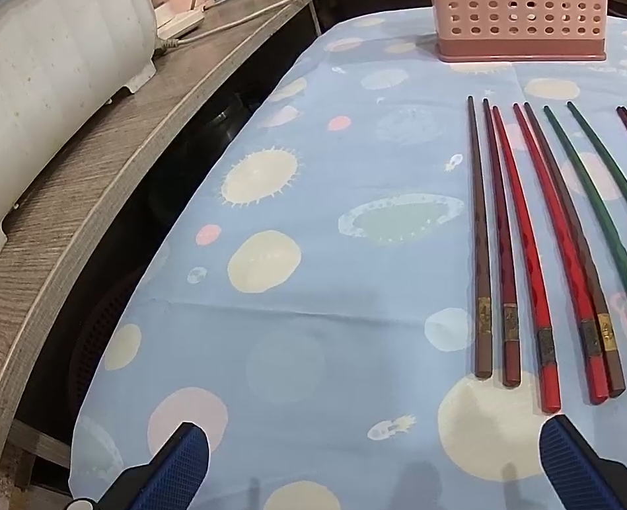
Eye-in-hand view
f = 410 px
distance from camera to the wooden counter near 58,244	22.6 cm.
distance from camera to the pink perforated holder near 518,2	29.9 cm.
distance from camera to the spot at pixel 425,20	47.3 cm.
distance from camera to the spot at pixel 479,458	13.9 cm.
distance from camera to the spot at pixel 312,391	18.3 cm.
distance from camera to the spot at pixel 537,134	25.3 cm.
